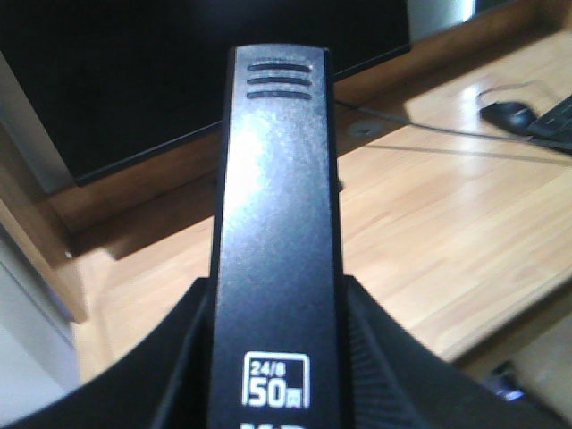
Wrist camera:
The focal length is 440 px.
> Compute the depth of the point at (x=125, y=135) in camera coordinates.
It's 22.2 inches away.
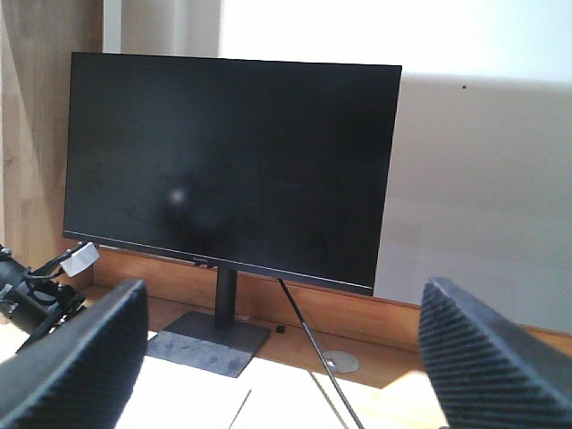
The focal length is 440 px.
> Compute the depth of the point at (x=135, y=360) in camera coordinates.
It's 4.3 inches away.
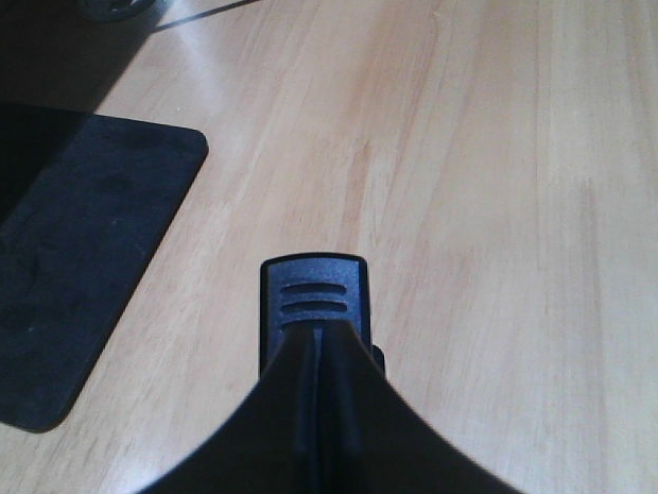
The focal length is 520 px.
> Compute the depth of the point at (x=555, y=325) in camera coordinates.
It's 8.9 inches away.
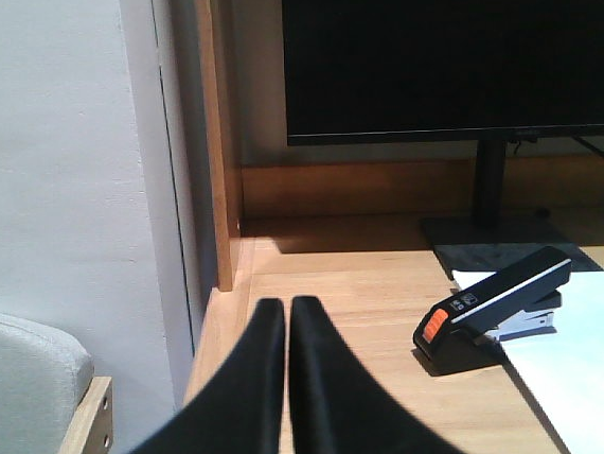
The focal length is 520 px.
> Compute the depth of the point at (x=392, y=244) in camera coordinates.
It's 27.5 inches away.
